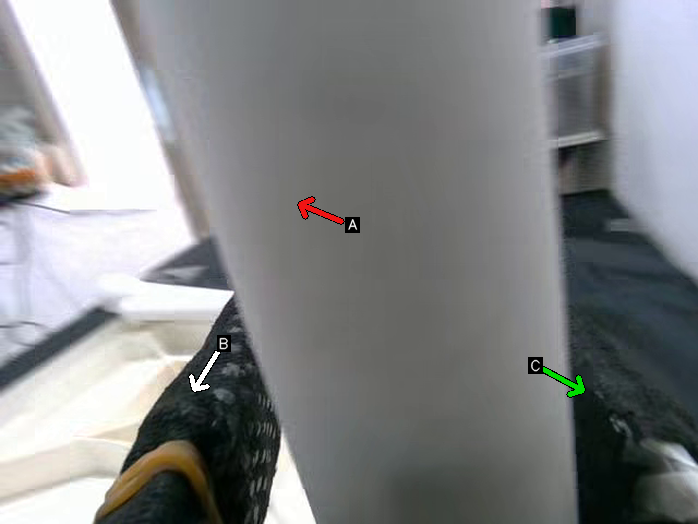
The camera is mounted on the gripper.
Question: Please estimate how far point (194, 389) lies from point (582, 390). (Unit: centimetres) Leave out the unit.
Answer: 6

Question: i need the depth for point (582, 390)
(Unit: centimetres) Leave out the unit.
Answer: 6

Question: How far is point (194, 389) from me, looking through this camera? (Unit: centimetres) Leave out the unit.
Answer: 6

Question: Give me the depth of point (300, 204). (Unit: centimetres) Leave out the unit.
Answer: 5

